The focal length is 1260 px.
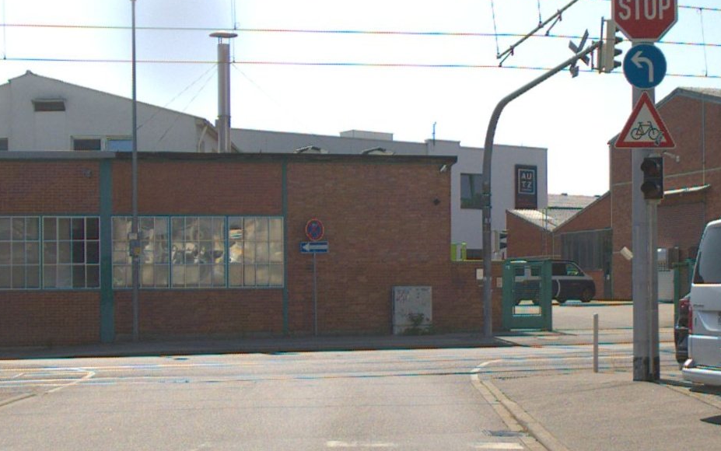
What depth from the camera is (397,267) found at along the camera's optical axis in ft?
122

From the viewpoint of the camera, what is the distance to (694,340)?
1270 cm

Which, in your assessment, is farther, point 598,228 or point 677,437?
point 598,228

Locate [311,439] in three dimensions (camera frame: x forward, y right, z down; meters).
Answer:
(12.27, -0.48, 2.01)

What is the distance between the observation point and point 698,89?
5423 centimetres

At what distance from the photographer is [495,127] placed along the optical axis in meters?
35.8

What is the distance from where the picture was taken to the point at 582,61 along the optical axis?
30051mm

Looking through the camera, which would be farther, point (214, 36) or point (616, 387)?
point (214, 36)

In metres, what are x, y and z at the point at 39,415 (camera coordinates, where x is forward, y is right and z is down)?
(15.06, -3.83, 2.17)

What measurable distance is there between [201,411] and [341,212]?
2202cm

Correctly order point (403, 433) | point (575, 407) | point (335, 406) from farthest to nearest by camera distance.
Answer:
point (335, 406) → point (575, 407) → point (403, 433)

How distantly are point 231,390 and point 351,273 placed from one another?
18912 mm

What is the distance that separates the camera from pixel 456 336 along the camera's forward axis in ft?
118

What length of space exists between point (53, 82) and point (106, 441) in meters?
41.4

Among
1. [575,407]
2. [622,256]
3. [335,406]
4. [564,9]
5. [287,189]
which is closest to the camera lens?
[575,407]

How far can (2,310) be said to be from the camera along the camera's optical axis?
3545 centimetres

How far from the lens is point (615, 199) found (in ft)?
195

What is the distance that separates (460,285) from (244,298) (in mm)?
6512

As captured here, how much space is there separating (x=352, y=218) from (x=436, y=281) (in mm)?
3103

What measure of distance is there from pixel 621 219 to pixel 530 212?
12.7m

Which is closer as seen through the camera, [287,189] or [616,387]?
[616,387]

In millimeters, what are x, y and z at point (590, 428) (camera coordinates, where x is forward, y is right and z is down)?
(12508, 2316, 1944)

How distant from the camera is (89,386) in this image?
64.3 ft
